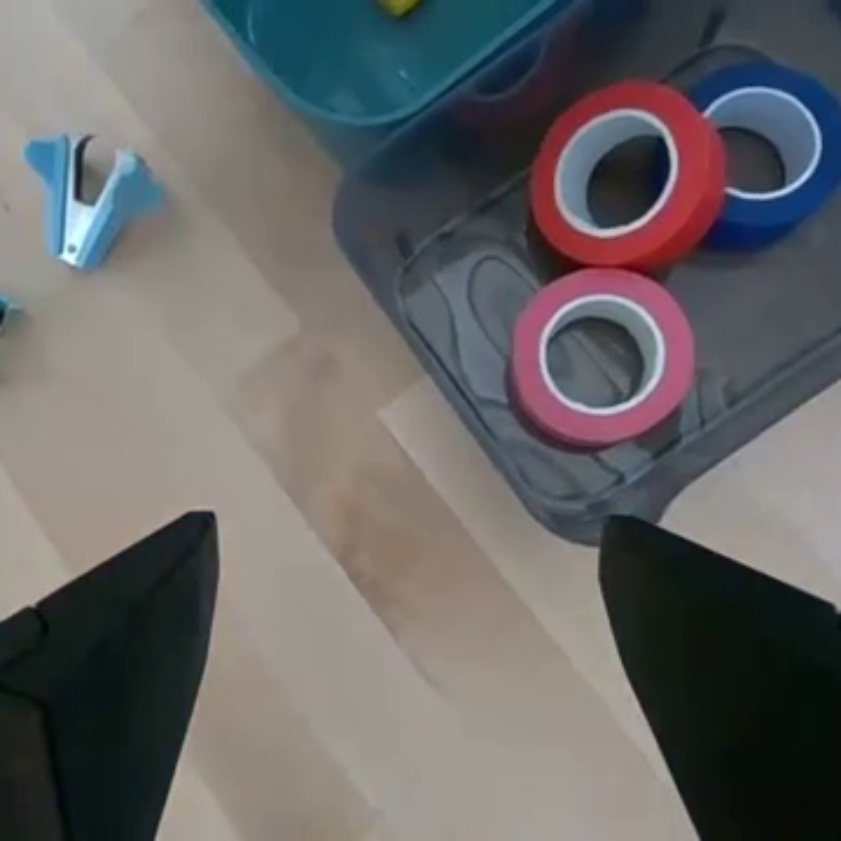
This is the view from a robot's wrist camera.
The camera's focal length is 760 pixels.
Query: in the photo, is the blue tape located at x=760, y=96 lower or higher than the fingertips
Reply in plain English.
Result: In the photo, the blue tape located at x=760, y=96 appears higher than the fingertips.
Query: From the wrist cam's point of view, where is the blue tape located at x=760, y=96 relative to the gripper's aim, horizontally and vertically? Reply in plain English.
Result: 137mm to the right and 68mm up, then it's aligned.
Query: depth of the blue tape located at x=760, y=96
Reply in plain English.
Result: Looks like 270mm.
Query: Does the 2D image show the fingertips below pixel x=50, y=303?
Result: Yes.
